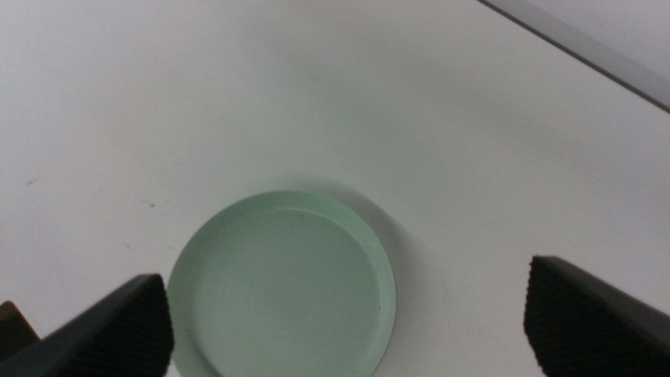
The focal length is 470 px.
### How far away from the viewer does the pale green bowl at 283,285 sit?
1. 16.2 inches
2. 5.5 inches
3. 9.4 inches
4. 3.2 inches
1.

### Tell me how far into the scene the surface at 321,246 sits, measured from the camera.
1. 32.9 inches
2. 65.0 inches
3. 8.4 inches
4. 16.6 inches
4.

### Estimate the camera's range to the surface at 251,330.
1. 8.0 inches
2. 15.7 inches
2.

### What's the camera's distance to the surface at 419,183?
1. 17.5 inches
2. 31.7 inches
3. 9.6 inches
1.

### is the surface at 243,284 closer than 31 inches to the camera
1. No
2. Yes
2.

